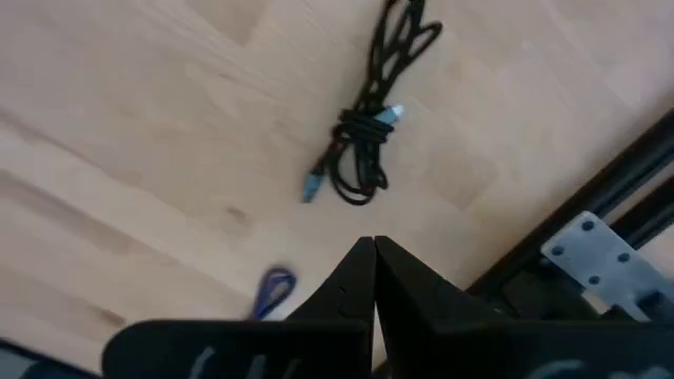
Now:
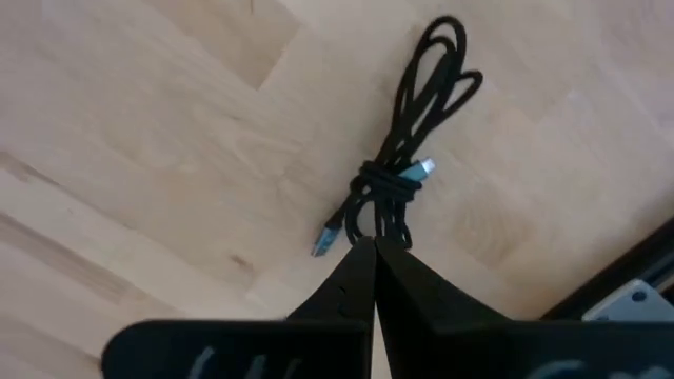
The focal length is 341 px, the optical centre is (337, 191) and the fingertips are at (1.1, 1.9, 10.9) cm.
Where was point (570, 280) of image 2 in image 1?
[531, 219]
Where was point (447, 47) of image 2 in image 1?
[410, 1]
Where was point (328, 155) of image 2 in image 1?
[309, 105]
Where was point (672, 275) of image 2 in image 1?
[617, 206]
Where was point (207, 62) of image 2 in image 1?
[197, 23]
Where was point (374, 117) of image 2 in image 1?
[349, 70]
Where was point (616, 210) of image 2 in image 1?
[569, 151]
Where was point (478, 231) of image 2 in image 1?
[448, 174]
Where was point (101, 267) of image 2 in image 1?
[104, 222]
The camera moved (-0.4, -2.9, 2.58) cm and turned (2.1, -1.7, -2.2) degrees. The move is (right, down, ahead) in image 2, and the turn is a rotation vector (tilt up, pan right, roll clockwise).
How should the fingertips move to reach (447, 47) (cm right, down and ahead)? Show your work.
In image 1: (410, 1)
Lens distortion: small
Corrected for the turn = (410, 1) rotated by (-2.1, 1.7, 2.2) degrees = (426, 19)
Shift in y = 19 − 47 = -28 px
Pixels from centre = 19 − 191 = -172 px
Depth = (focal length × move down − pixels from centre × move ahead) / shift = (341 × (-2.9) − (-172) × 2.58) / (-28) = (-988.9 − (-443.76)) / (-28) = -545.14 / (-28) = 19.5 cm
Right of the camera = (x − centre x) × depth / focal length = (447 − 337) × 19.5 / 341 = 6.3 cm
Down from the camera = (y − centre y) × depth / focal length = (47 − 191) × 19.5 / 341 = -8.2 cm
Offset = (right, down, depth) − fingertips = (6.3, -8.2, 19.5) − (1.1, 1.9, 10.9) = (5.2, -10.1, 8.6) cm
Between the fingers? no
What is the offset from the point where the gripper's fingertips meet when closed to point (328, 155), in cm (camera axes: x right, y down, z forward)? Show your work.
In image 1: (309, 105)
Lens distortion: small
Corrected for the turn = (309, 105) rotated by (-2.1, 1.7, 2.2) degrees = (322, 118)
Shift in y = 118 − 155 = -37 px
Pixels from centre = 118 − 191 = -73 px
Depth = (focal length × move down − pixels from centre × move ahead) / shift = (341 × (-2.9) − (-73) × 2.58) / (-37) = (-988.9 − (-188.34)) / (-37) = -800.56 / (-37) = 21.6 cm
Right of the camera = (x − centre x) × depth / focal length = (328 − 337) × 21.6 / 341 = -0.6 cm
Down from the camera = (y − centre y) × depth / focal length = (155 − 191) × 21.6 / 341 = -2.3 cm
Offset = (right, down, depth) − fingertips = (-0.6, -2.3, 21.6) − (1.1, 1.9, 10.9) = (-1.7, -4.2, 10.7) cm
Between the fingers? no
